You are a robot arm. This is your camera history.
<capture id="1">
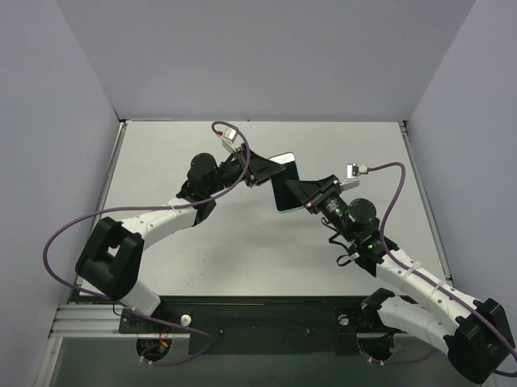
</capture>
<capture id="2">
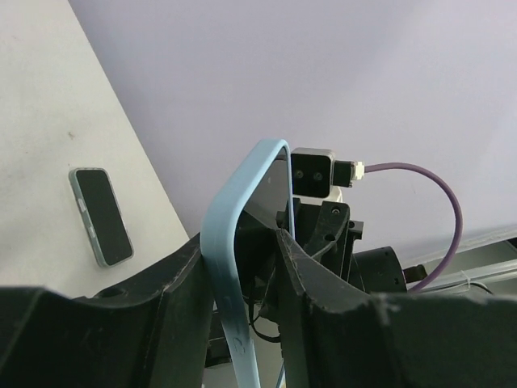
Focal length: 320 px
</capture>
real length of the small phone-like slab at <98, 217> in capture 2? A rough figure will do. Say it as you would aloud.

six inches

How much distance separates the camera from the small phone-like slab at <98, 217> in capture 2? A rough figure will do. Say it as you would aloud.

eighteen inches

